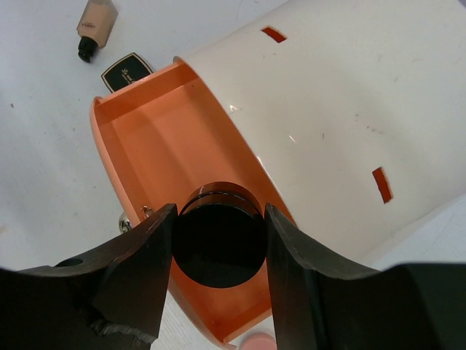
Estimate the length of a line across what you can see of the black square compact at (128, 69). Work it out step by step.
True size ≈ 6.7 cm
Opposite edges: (104, 82), (145, 61)
Apparent size = sqrt((145 - 104)^2 + (82 - 61)^2) = 46 px
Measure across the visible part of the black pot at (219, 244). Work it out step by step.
True size ≈ 5.2 cm
Opposite edges: (219, 181), (219, 288)
Apparent size = 288 - 181 = 107 px
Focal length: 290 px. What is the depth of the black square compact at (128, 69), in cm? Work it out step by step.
Depth = focal length * true size / apparent size = 290 * 6.7 / 46 = 42.2 cm
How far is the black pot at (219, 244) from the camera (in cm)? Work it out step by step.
Depth = focal length * true size / apparent size = 290 * 5.2 / 107 = 14.1 cm
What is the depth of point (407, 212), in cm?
17.9
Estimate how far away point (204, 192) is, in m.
0.139
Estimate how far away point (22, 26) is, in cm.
45.3
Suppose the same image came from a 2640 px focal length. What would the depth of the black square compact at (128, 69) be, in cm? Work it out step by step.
Depth = focal length * true size / apparent size = 2640 * 6.7 / 46 = 384.5 cm
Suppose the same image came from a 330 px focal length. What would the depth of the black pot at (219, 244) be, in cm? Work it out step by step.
Depth = focal length * true size / apparent size = 330 * 5.2 / 107 = 16.0 cm
